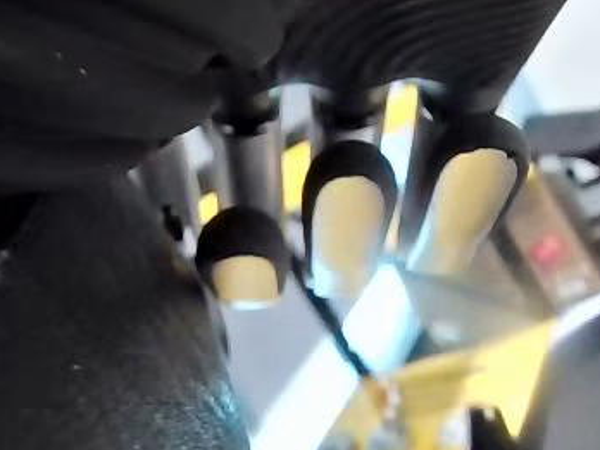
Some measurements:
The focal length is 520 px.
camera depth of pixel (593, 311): 14 in
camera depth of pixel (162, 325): 3 in
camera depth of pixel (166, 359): 3 in
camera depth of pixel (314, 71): 3 in
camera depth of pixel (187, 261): 4 in
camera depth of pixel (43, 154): 3 in
